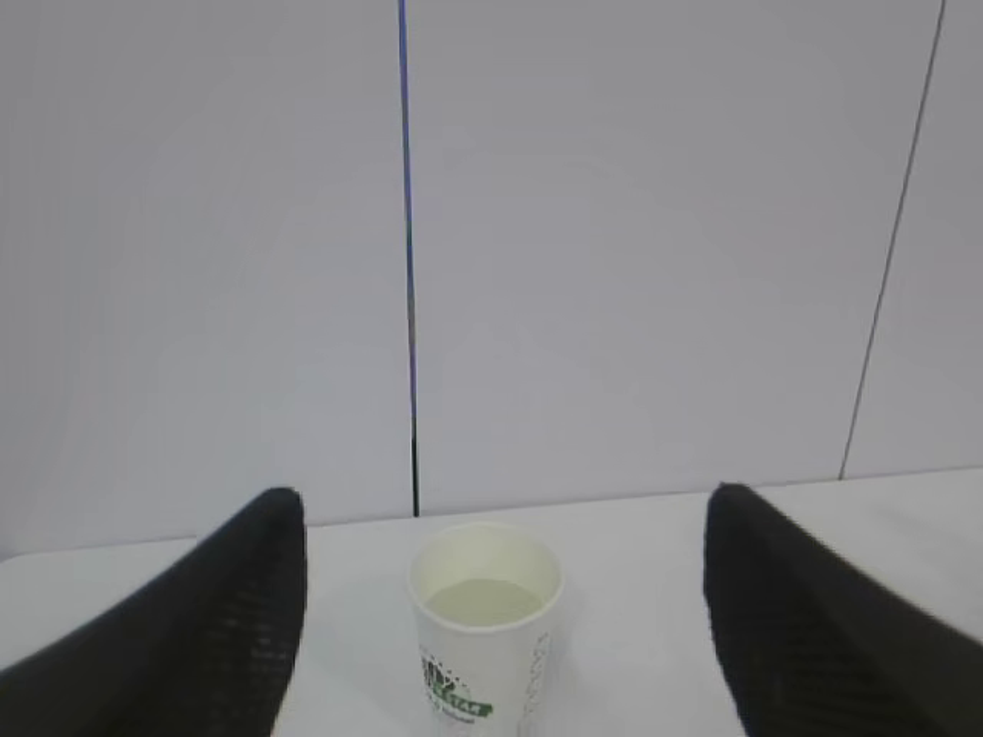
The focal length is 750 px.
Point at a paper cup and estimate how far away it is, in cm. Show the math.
Position in the image: (483, 668)
Edge pixels: (418, 630), (550, 630)
Size in pixels = 550 − 418 = 132 px
Actual size ≈ 6.7 cm
Distance from the camera = focal length × actual size / size in pixels = 750 × 6.7 / 132 = 38.1 cm
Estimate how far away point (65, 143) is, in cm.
48.9
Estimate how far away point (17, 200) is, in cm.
49.6
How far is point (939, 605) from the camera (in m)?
0.546
